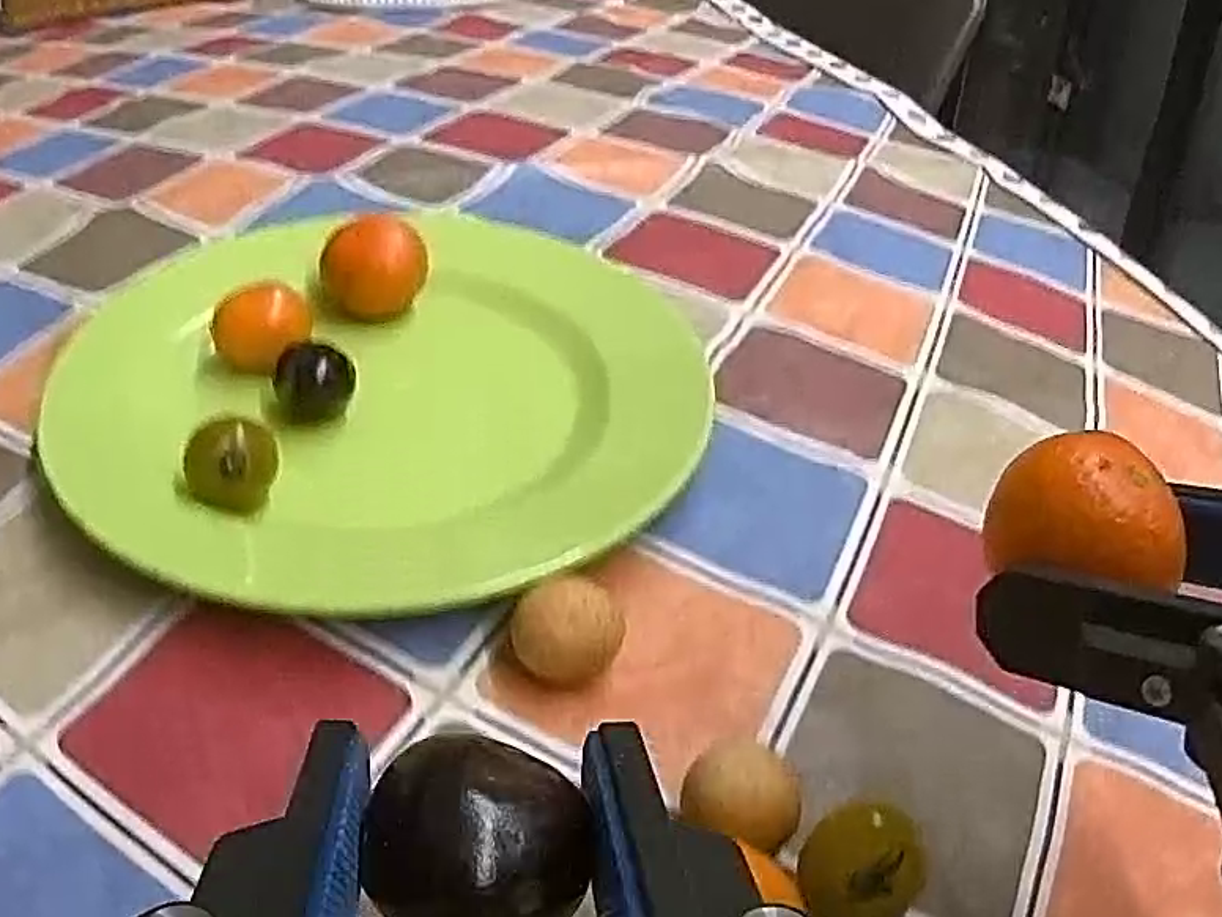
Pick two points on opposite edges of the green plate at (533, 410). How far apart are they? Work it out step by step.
Physical size ≈ 21.3 cm
Edge pixels: (39, 427), (711, 404)
Apparent size = √((711 - 39)² + (427 - 404)²) = 672 px
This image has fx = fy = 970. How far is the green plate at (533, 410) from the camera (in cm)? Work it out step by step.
Depth = focal length · physical size / apparent size = 970 · 21.3 / 672 = 30.7 cm
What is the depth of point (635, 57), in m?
0.684
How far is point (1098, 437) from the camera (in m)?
0.146
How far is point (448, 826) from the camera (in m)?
0.106
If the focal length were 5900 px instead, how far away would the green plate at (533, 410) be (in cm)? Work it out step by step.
Depth = focal length · physical size / apparent size = 5900 · 21.3 / 672 = 187.0 cm
